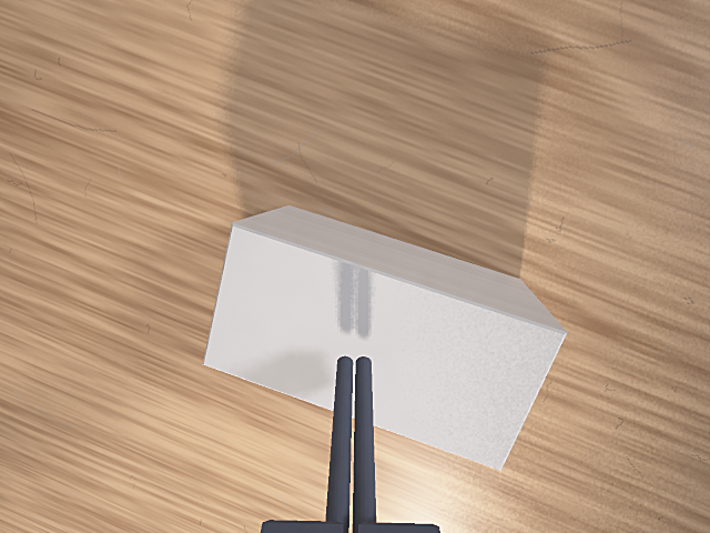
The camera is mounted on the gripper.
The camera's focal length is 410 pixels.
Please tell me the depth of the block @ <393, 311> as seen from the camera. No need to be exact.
0.12 meters.

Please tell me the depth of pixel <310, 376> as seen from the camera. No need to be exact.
0.13 meters.

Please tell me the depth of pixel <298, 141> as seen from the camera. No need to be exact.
0.17 meters.

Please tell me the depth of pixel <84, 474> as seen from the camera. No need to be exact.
0.24 meters.

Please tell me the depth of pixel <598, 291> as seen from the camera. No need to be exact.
0.17 meters.

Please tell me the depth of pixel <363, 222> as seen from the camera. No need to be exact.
0.18 meters.

